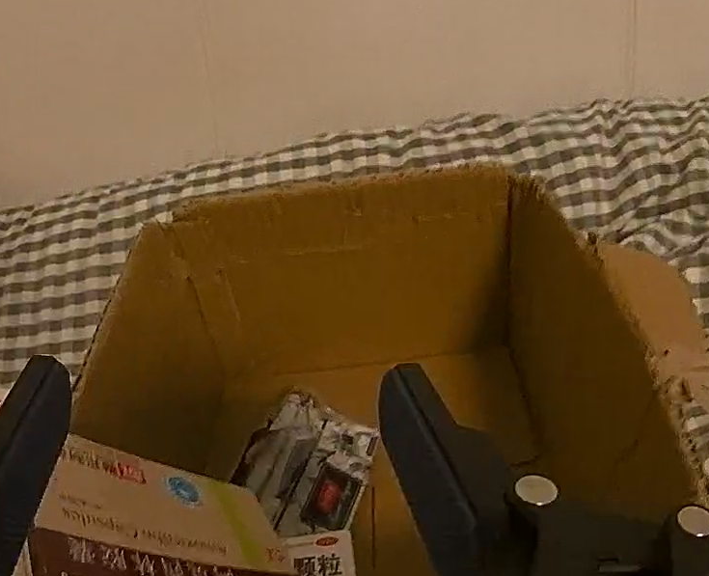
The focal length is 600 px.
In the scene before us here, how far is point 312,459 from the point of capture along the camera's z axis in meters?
0.328

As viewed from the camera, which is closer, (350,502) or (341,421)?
(350,502)

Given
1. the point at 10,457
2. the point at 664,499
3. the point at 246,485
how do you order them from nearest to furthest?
the point at 10,457 → the point at 664,499 → the point at 246,485

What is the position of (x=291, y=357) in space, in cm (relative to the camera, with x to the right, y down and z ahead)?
(-4.2, 4.7, 40.1)

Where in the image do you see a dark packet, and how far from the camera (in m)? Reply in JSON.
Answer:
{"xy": [314, 465], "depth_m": 0.327}

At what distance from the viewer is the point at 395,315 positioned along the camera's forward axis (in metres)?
0.385

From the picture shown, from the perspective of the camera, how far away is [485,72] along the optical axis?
484mm

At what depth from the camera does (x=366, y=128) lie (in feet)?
1.638

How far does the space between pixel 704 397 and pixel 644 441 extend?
0.029 meters

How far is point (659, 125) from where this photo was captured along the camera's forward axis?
0.441m

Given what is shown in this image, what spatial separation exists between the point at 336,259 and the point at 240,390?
11.6cm

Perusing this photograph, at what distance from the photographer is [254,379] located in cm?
40.4

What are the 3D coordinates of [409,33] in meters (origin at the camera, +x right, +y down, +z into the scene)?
(0.052, -0.207, 0.460)

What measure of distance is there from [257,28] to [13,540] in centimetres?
44.7

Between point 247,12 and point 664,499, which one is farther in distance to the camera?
point 247,12

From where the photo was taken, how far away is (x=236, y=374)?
0.405 metres

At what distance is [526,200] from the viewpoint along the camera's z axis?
31.8cm

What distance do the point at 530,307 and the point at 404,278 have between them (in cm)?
8.0

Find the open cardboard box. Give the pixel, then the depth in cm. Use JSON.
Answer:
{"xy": [324, 262], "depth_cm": 35.8}
